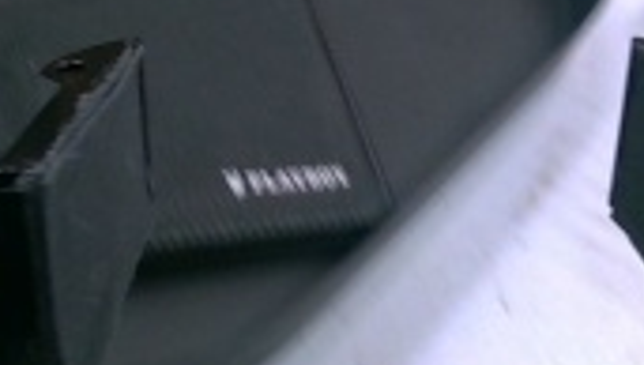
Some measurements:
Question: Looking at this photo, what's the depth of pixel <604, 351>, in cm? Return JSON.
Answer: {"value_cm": 22.5}

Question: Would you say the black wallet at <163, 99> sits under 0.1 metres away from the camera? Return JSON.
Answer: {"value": false}

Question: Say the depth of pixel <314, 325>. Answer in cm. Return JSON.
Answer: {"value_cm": 20.6}

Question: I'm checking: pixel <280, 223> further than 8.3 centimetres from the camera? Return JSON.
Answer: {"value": true}

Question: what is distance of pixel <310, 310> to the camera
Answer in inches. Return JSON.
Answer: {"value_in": 7.6}

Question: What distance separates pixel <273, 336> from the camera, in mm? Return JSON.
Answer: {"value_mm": 184}

